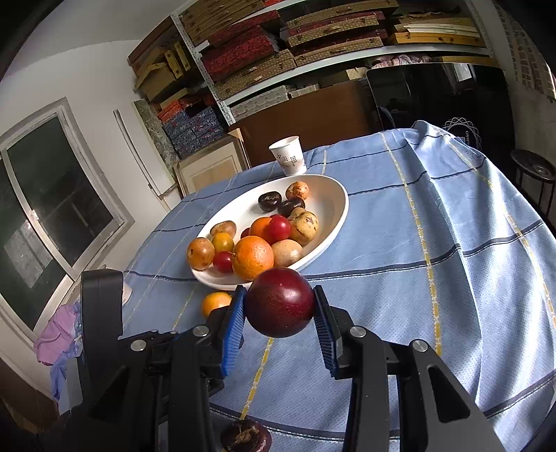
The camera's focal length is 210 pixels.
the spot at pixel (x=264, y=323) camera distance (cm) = 10.3
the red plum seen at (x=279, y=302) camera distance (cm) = 10.1
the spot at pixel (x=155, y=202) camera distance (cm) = 143.8
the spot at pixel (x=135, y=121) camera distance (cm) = 120.6
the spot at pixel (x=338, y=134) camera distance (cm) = 113.1
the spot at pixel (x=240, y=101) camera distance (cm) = 120.5
